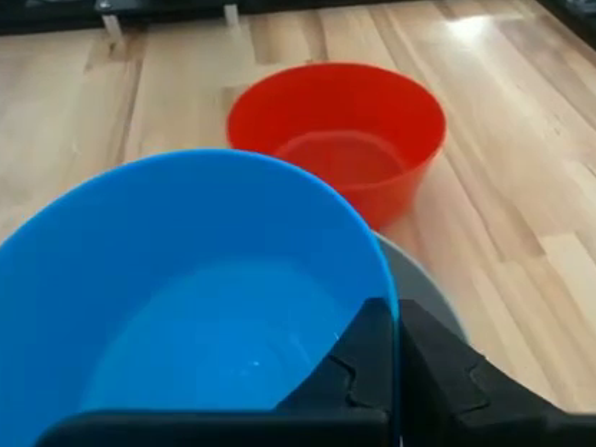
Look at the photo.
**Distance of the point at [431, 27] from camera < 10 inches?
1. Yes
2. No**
2

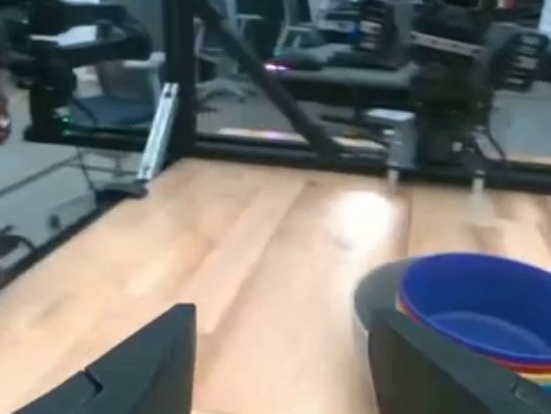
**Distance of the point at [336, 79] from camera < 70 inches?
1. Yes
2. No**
1

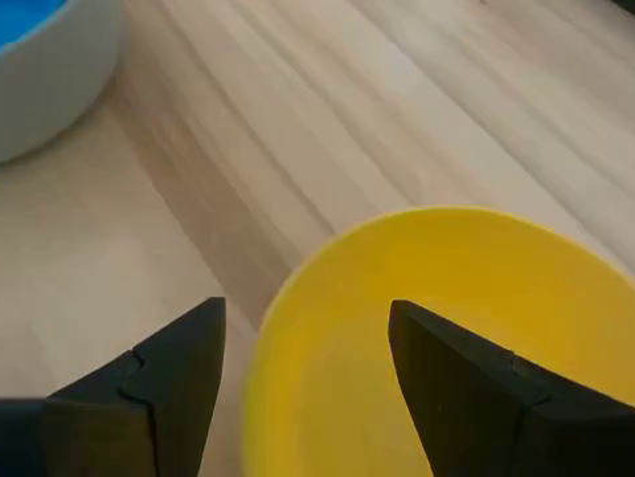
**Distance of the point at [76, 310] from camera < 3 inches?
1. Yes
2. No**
2

